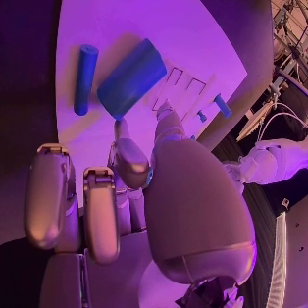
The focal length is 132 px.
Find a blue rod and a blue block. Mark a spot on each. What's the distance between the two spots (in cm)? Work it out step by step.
Blue rod: at (84, 79), depth ~ 9.4 cm
Blue block: at (130, 77), depth ~ 10.1 cm
Difference across the image ~ 3.8 cm
Depth difference = 10.1 - 9.4 = 0.7 cm
Distance = sqrt(difference across the image**2 + depth difference**2) = sqrt(3.8**2 + 0.7**2) = 3.9 cm
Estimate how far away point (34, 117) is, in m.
0.095
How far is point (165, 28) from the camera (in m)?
0.104
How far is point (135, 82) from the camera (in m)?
0.104
